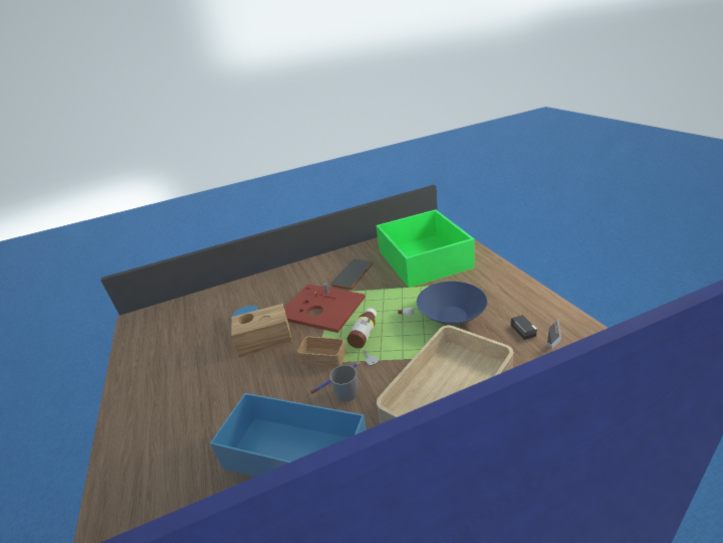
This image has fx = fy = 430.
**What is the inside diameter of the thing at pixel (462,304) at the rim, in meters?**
0.17

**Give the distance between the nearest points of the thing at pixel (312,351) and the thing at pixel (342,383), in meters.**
0.06

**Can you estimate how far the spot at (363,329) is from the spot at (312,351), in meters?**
0.14

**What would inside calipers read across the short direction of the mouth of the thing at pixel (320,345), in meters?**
0.06

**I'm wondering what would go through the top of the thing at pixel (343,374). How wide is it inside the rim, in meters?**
0.05

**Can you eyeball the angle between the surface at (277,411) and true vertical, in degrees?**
0

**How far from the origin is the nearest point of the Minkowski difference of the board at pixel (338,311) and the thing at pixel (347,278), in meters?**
0.02

